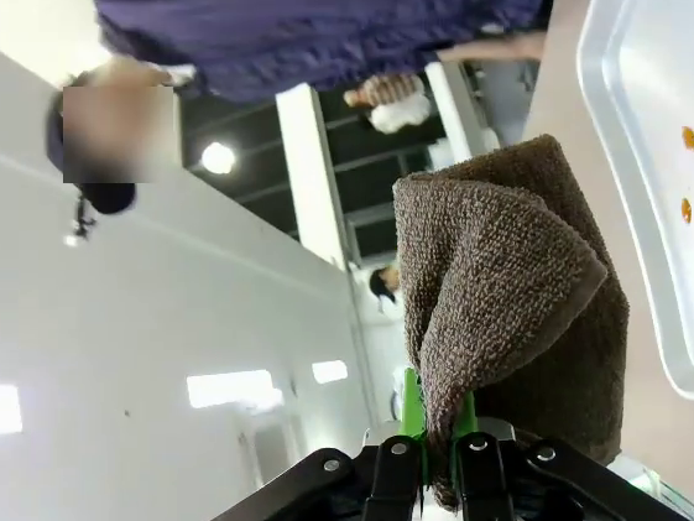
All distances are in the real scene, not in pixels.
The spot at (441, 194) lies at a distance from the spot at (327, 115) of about six thousand nine hundred seventy-two millimetres.
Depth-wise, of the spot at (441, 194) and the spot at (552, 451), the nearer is the spot at (552, 451).
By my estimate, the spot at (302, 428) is three thousand seven hundred forty-four millimetres from the camera.
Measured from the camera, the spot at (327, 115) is six thousand seven hundred twenty-five millimetres away.
